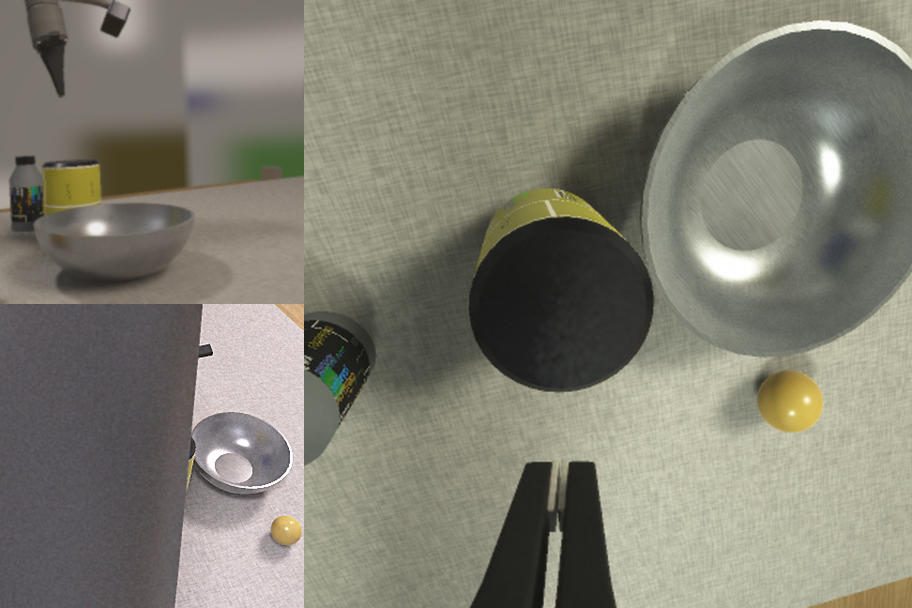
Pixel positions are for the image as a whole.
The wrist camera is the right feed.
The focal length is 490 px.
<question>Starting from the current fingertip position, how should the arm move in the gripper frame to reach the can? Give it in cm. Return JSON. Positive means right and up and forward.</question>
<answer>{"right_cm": -0.7, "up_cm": 0.2, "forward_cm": 8.8}</answer>
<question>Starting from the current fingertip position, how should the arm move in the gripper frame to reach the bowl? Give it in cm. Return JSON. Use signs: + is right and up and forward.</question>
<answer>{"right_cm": 12.8, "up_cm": 0.9, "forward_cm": 22.0}</answer>
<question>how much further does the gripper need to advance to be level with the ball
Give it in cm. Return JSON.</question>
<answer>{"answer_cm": 16.8}</answer>
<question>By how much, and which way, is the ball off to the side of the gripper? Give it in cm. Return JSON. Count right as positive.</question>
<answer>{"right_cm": 13.3}</answer>
